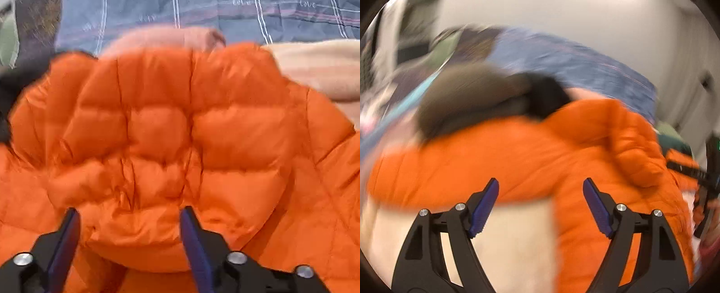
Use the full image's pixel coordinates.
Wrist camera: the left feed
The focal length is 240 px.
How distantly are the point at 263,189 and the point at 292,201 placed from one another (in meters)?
0.052

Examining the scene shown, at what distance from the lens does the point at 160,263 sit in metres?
0.153

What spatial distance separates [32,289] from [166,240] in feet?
0.329

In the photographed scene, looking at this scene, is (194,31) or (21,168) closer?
(21,168)

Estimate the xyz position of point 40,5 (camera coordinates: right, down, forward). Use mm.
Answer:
(-701, -770, 957)

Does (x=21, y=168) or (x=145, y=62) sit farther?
(x=21, y=168)

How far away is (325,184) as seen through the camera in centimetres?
19.4

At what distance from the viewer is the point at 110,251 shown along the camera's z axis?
5.88 inches

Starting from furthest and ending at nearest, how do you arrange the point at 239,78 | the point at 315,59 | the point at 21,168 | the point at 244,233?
the point at 315,59 > the point at 21,168 > the point at 239,78 > the point at 244,233

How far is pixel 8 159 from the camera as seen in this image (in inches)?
11.51

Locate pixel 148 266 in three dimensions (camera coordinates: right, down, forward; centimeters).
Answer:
(-1.9, 8.6, 15.6)

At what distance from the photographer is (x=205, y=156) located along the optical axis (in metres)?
0.190

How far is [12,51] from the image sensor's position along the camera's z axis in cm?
110.8

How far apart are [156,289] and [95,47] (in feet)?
2.999

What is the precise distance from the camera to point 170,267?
0.156 metres

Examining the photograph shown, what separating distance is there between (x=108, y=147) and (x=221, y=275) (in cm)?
13.9

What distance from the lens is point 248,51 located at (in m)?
0.196
